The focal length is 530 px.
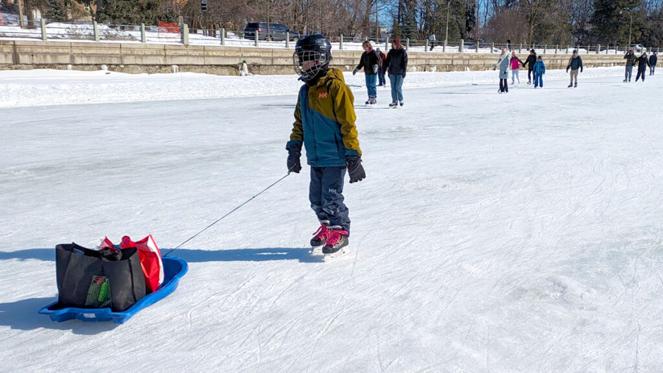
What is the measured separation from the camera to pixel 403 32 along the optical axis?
49750 millimetres

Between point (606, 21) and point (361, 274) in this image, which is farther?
point (606, 21)

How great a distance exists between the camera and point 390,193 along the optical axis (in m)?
4.57

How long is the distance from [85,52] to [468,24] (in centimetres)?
4846

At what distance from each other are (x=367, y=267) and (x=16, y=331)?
1.73 m

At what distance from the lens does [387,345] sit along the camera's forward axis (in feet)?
7.13

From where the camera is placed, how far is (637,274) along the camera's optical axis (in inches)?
112

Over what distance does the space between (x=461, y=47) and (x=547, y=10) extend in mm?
28935

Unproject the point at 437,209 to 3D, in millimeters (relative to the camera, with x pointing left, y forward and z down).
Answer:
(-821, 4098, 178)

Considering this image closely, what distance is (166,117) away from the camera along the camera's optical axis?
364 inches

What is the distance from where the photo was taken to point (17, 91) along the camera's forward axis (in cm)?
1188

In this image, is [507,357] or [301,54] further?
[301,54]

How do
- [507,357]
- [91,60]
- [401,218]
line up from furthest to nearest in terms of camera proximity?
[91,60]
[401,218]
[507,357]

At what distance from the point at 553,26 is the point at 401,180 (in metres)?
60.9

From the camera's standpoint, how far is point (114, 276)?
7.57ft

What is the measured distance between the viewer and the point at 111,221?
3.80 metres

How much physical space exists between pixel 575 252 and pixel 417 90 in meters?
14.1

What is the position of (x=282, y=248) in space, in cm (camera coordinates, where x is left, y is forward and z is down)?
(31, 330, 39)

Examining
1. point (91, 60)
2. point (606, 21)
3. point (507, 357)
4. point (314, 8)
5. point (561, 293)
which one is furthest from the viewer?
point (606, 21)

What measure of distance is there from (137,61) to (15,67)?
4.05 m

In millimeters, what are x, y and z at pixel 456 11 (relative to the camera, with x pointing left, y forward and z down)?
(-13232, 55781, -18430)

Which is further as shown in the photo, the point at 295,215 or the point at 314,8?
the point at 314,8

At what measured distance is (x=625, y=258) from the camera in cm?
309
